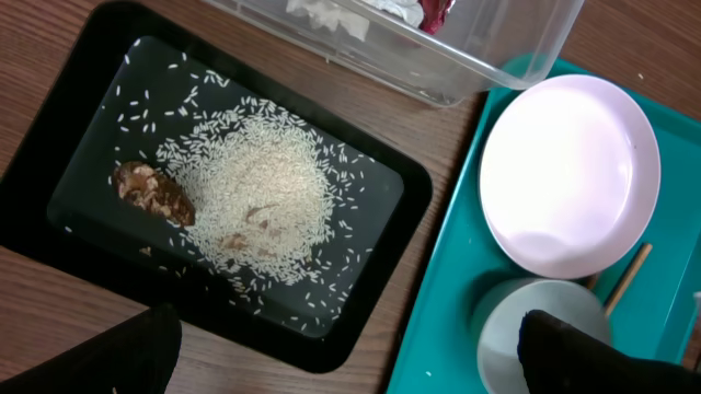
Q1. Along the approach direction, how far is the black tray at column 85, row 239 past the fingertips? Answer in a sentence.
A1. Along the gripper's pointing direction, the black tray lies ahead of the fingertips by 0.162 m.

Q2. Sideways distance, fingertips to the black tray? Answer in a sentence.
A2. Lining my fingers up with the black tray takes a sideways move of 0.207 m left.

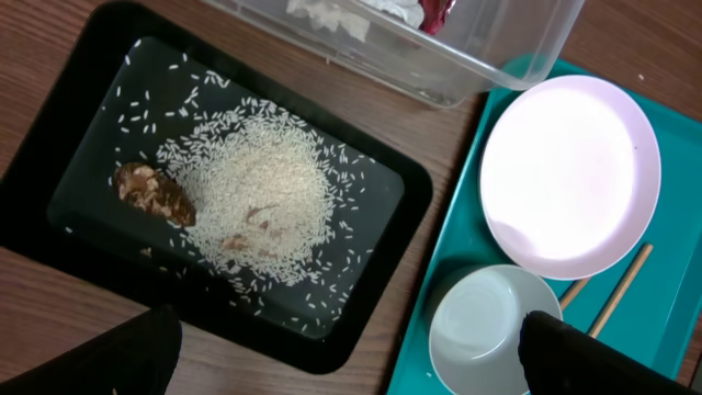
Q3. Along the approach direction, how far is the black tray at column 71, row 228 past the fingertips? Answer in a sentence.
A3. Along the gripper's pointing direction, the black tray lies ahead of the fingertips by 0.163 m.

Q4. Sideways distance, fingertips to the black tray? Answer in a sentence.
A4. Lining my fingers up with the black tray takes a sideways move of 0.217 m left.

